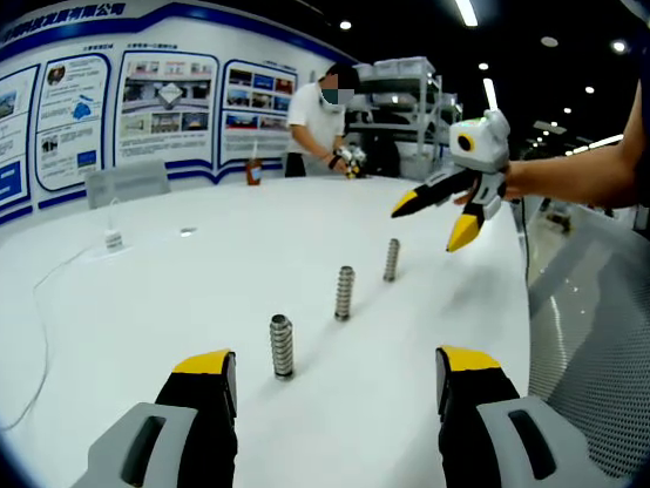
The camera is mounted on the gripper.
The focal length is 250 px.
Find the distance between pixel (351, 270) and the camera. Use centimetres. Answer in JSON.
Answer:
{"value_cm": 22.7}
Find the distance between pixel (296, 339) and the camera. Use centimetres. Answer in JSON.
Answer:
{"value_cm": 21.5}
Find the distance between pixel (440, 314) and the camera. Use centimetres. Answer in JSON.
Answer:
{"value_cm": 25.4}
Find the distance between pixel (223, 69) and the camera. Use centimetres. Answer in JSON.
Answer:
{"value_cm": 173.3}
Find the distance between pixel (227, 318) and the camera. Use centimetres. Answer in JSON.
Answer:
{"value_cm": 23.3}
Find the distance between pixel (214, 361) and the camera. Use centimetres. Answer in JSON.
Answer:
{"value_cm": 8.9}
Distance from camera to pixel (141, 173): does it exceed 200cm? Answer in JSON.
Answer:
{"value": false}
